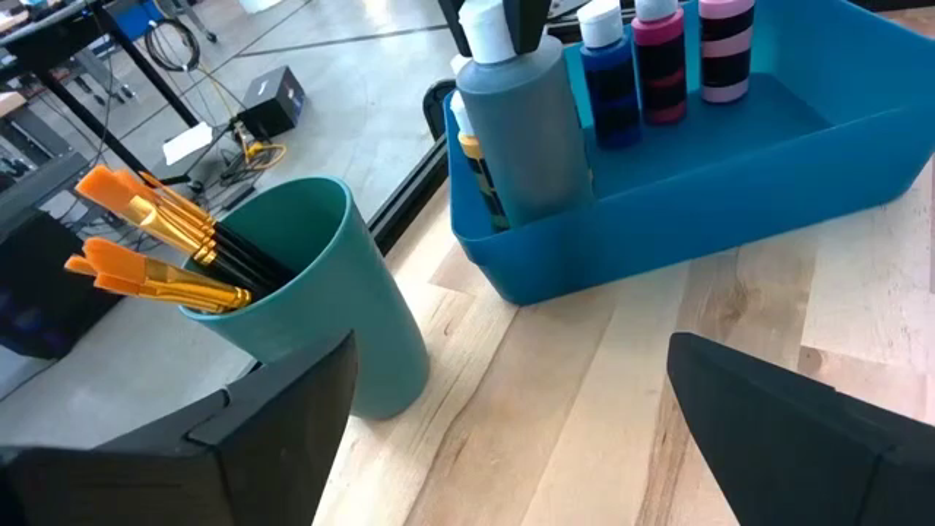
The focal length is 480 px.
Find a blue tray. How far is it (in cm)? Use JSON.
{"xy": [783, 159], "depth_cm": 22.2}
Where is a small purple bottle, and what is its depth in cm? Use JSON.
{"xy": [605, 50], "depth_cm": 31.4}
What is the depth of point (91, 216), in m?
2.36
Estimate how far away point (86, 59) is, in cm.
385.5
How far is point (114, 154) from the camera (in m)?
2.68
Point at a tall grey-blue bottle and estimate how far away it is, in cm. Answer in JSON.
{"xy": [514, 88], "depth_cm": 19.6}
